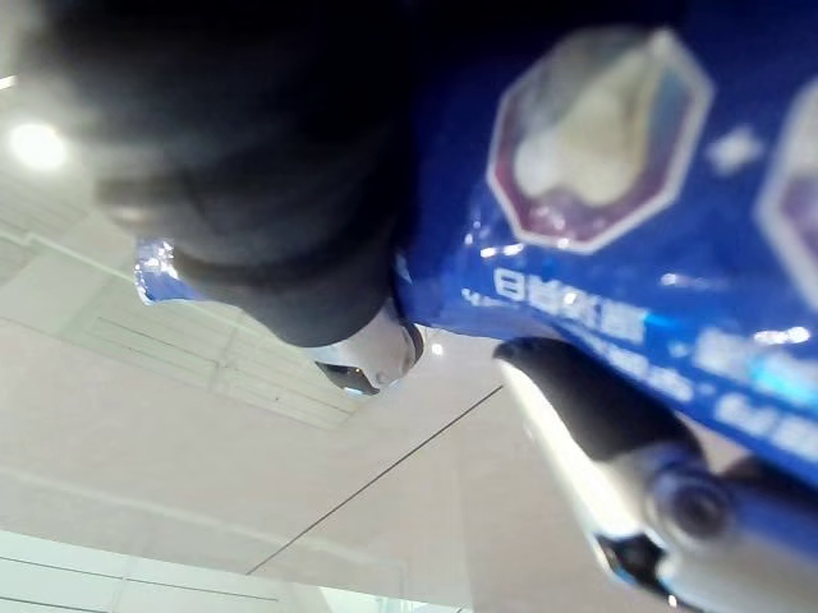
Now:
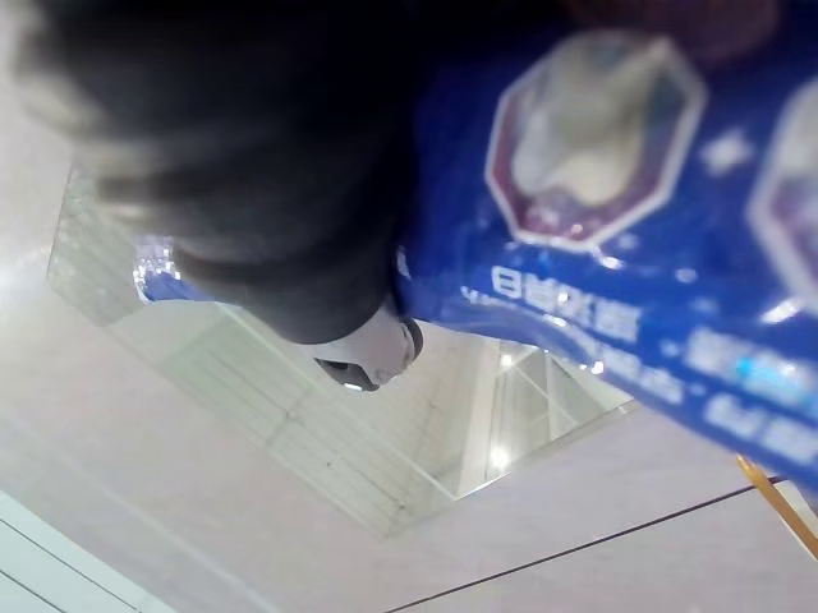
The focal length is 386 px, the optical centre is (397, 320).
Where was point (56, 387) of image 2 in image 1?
out of view
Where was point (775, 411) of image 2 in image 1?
on the gripper
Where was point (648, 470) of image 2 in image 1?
hidden
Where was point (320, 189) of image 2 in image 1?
on the gripper
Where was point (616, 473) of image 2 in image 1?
hidden
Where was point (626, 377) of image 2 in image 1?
on the gripper
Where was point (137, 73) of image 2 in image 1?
on the gripper
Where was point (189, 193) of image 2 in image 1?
on the gripper
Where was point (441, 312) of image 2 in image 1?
on the gripper
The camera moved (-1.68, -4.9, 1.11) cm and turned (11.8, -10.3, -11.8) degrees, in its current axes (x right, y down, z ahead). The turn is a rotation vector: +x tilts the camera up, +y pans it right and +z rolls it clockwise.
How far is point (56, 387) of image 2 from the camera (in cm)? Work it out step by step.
In image 1: out of view, so can't triangulate
Depth by eye ~ 86.0 cm
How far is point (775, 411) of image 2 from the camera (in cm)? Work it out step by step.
In image 1: it moves with the camera, so can't triangulate
Depth by eye ~ 3.9 cm
